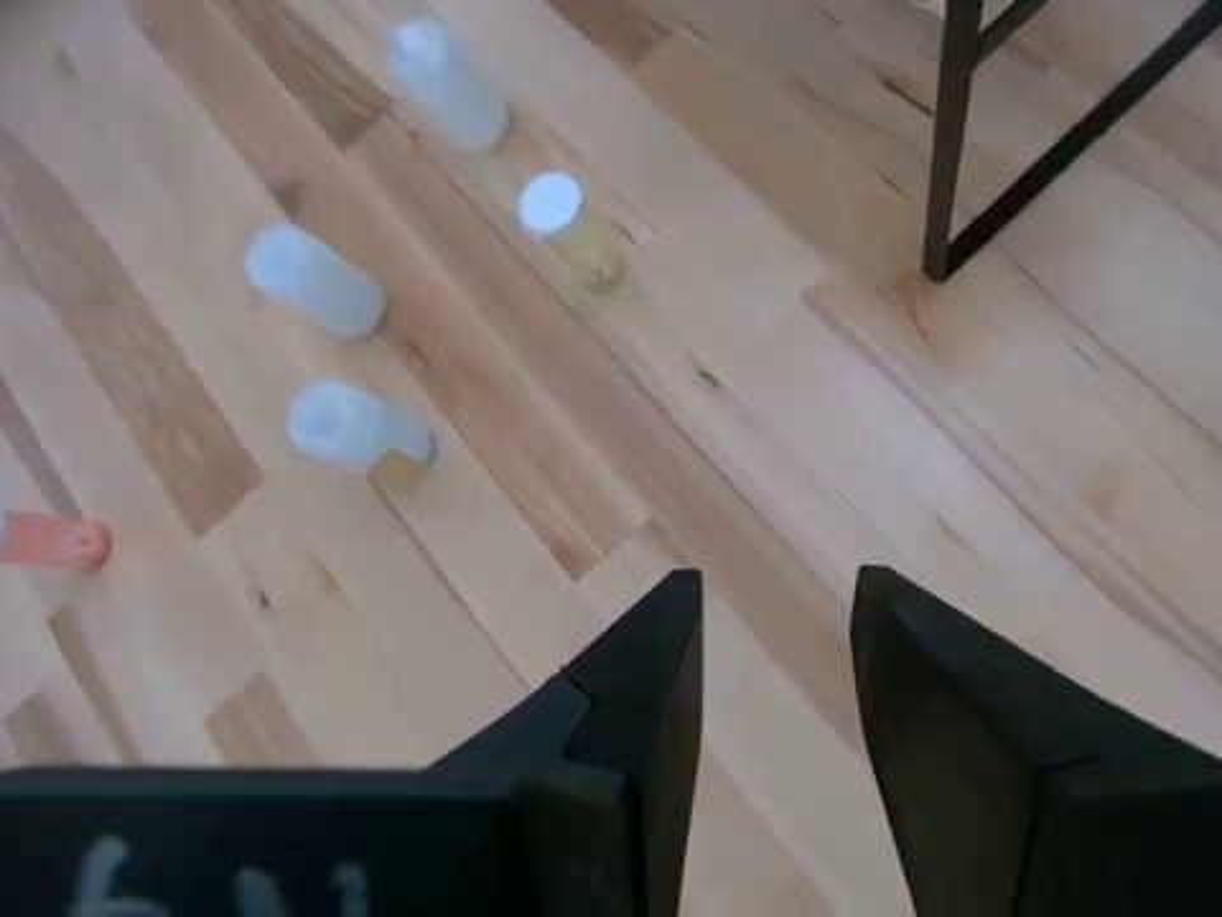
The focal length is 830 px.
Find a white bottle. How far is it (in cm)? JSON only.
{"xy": [299, 271], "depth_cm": 35.2}
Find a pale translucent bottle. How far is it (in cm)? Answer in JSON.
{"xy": [566, 225], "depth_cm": 32.6}
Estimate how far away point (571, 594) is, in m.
0.356
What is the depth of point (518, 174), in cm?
40.8
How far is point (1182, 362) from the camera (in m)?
0.325
